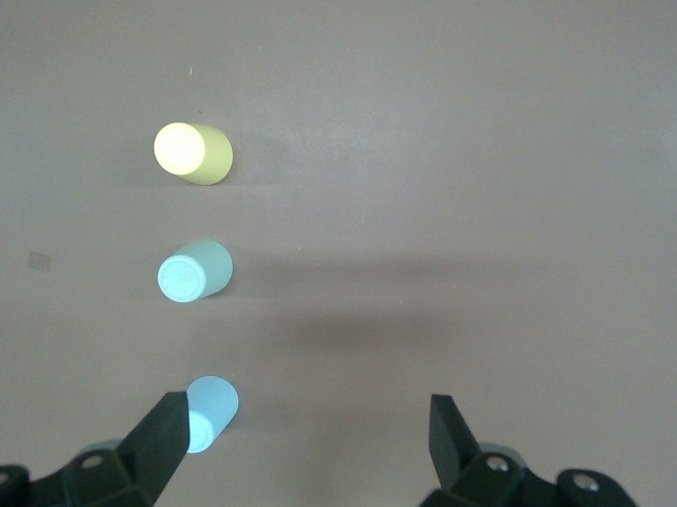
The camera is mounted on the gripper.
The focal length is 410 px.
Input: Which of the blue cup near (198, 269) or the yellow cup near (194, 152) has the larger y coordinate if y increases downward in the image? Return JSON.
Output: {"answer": "the blue cup"}
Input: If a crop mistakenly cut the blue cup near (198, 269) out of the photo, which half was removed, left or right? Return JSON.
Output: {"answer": "left"}
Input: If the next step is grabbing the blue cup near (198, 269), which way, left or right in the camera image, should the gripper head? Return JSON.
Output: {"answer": "left"}
